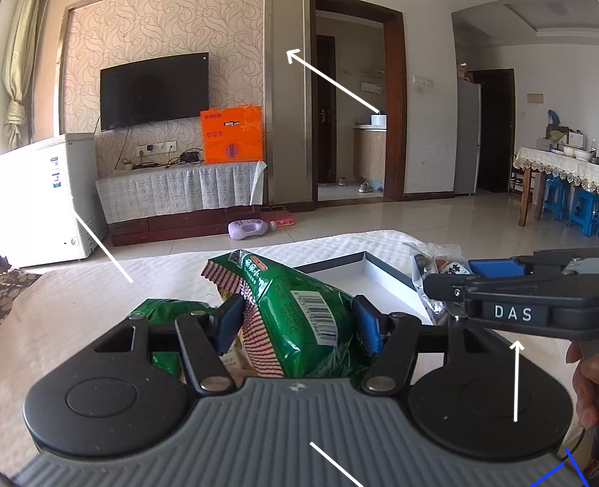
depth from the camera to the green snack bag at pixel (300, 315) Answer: Measured from the camera, the green snack bag at pixel (300, 315) is 118 mm away.
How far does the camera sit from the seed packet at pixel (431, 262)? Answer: Along the camera's viewing axis, the seed packet at pixel (431, 262) is 210 mm out.
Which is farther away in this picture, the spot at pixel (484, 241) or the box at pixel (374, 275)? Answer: Out of the spot at pixel (484, 241) and the box at pixel (374, 275), the one further from the camera is the spot at pixel (484, 241).
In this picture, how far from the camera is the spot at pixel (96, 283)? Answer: The spot at pixel (96, 283) lies at roughly 442 mm from the camera.
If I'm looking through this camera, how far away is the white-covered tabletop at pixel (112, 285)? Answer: Along the camera's viewing axis, the white-covered tabletop at pixel (112, 285) is 441 mm out.
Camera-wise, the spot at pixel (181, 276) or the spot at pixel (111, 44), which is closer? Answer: Of the spot at pixel (181, 276) and the spot at pixel (111, 44), the camera is closer to the spot at pixel (181, 276).
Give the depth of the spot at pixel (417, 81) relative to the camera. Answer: The depth of the spot at pixel (417, 81) is 2465 mm.
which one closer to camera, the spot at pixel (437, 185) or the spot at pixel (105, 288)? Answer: Comparing the spot at pixel (437, 185) with the spot at pixel (105, 288), the nearer to the camera is the spot at pixel (105, 288).
